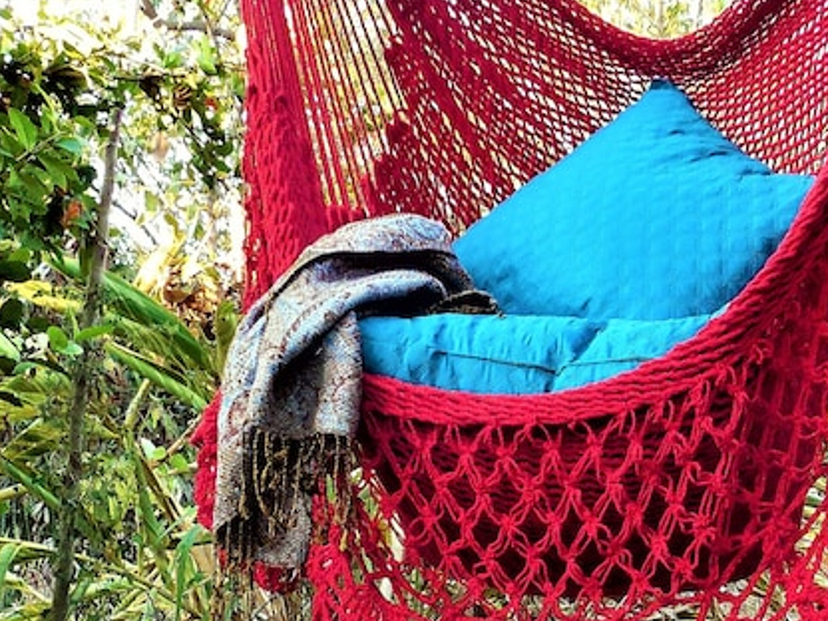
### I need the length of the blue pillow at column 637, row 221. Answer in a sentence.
Judging from the image, the blue pillow at column 637, row 221 is about 48 centimetres long.

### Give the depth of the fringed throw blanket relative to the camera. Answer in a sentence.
Looking through the camera, the fringed throw blanket is about 255 centimetres away.

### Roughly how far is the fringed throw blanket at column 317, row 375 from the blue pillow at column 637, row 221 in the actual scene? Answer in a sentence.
The fringed throw blanket at column 317, row 375 and the blue pillow at column 637, row 221 are 58 centimetres apart.

